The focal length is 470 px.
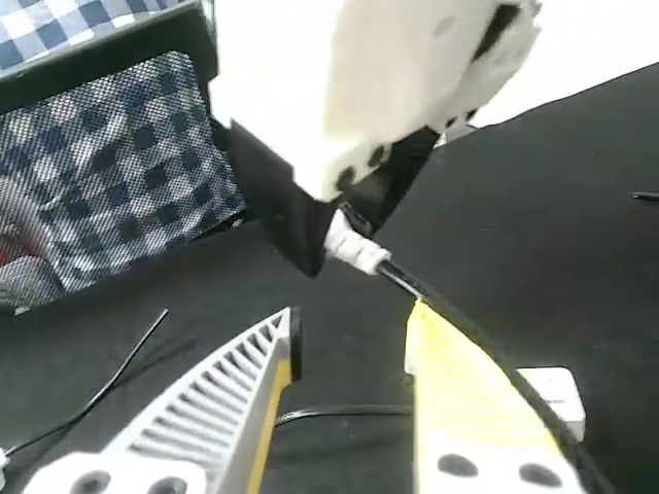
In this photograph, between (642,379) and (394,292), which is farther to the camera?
(394,292)

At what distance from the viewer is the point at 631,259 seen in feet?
0.95

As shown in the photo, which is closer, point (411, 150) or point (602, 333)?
point (411, 150)

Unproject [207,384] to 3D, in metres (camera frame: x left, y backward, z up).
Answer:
(0.023, -0.095, -0.029)

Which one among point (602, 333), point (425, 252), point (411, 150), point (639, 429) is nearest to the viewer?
point (411, 150)

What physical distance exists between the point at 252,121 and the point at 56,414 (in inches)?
11.62

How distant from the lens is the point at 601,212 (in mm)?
333

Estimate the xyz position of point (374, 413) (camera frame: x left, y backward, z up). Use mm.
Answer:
(-29, -248, -91)

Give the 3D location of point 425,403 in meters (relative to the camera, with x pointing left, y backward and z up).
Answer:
(-0.021, -0.091, -0.031)

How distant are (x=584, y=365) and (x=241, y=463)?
0.22m

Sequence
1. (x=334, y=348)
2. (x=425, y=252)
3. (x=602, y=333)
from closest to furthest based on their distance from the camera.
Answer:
(x=602, y=333) < (x=334, y=348) < (x=425, y=252)

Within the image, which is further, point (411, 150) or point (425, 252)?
point (425, 252)

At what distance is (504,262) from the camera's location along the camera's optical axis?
12.51 inches

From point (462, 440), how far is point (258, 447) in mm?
40

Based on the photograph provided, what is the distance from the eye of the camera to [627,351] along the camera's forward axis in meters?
0.24

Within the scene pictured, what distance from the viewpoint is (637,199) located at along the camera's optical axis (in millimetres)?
335

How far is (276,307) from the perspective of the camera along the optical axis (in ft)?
1.13

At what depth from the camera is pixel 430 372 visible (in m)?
0.10

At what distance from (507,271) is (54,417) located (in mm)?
317

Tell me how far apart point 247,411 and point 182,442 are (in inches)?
0.50

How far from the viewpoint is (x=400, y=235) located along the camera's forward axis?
377mm

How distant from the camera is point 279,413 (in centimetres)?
26.6

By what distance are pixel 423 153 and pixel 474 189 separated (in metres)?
0.27
